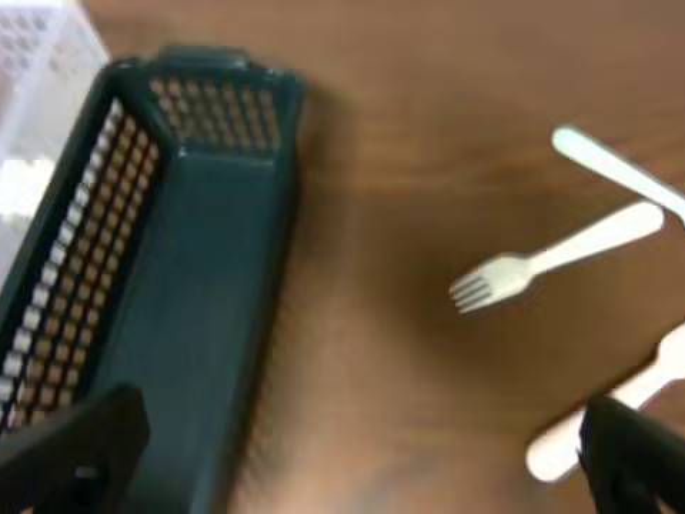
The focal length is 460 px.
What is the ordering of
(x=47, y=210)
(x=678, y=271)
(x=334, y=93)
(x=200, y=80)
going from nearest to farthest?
(x=47, y=210)
(x=200, y=80)
(x=678, y=271)
(x=334, y=93)

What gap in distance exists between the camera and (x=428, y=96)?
1.170ft

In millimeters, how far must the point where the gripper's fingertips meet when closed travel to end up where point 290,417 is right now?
207

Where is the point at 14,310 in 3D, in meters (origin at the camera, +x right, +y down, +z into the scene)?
(-0.158, 0.026, 0.229)

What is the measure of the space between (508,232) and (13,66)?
1.336ft

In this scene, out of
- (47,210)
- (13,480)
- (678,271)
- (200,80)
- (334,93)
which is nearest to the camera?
(13,480)

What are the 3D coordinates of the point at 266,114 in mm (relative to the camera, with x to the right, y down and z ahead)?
(-47, -89, 291)

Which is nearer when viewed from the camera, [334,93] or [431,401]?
[431,401]

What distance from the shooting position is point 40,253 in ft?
0.79

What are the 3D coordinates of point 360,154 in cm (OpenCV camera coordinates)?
(1.4, -7.6, 34.4)

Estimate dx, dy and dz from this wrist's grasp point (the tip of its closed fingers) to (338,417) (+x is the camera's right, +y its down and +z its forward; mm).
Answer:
(-5, 64, 191)

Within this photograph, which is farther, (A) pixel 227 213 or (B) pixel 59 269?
(A) pixel 227 213

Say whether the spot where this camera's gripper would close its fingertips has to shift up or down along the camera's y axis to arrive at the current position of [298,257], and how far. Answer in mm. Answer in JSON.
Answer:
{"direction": "up", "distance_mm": 34}

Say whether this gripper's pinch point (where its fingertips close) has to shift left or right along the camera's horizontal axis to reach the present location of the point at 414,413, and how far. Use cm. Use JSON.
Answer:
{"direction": "right", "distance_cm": 4.1}

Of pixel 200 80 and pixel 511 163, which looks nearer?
pixel 200 80

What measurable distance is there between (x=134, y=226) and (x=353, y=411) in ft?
0.62

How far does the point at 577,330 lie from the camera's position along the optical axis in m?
0.29

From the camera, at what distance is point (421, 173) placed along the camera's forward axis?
33.6 cm

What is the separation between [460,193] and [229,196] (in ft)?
0.55

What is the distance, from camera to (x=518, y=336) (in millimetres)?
294

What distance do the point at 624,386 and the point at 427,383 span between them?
12.2cm

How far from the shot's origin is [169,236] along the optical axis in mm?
329

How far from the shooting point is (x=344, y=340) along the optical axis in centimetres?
30.1

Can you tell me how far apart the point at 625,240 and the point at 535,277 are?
0.07 meters

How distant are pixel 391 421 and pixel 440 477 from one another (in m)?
0.04

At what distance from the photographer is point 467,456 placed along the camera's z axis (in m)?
0.27

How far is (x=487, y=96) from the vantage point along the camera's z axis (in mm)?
353
